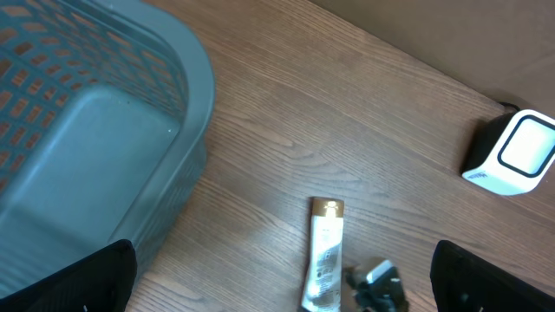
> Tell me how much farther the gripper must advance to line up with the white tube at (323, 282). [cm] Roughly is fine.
Around 22cm forward.
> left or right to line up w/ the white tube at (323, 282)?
Right, no doubt.
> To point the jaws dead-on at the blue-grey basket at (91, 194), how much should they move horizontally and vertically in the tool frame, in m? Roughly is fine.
Shift 0.29m left and 0.17m down.
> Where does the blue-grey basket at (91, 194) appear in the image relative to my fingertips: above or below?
In the image, the blue-grey basket at (91, 194) is above the fingertips.
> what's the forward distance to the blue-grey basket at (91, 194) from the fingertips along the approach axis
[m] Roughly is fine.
Something like 0.29m.
